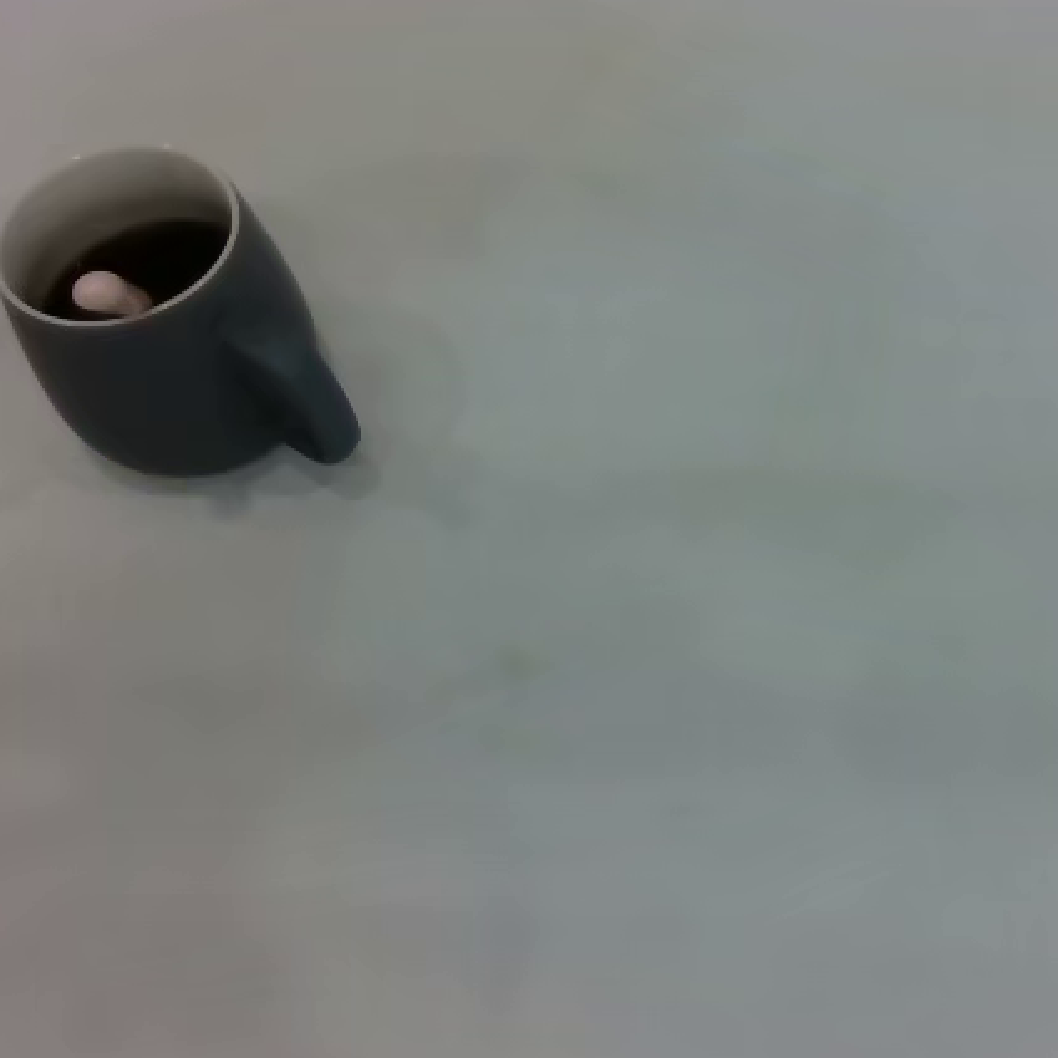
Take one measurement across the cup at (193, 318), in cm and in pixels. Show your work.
Real size ≈ 9.3 cm
Edge pixels: (45, 393), (290, 270)
Size in the image = sqrt((290 - 45)^2 + (393 - 270)^2) = 274 px
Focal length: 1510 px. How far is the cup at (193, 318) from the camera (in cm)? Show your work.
Depth = focal length * real size / size in the image = 1510 * 9.3 / 274 = 51.3 cm
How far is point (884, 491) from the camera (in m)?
0.564
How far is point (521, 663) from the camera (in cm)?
52.9
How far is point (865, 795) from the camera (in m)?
0.503
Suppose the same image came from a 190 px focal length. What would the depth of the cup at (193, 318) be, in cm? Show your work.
Depth = focal length * real size / size in the image = 190 * 9.3 / 274 = 6.4 cm
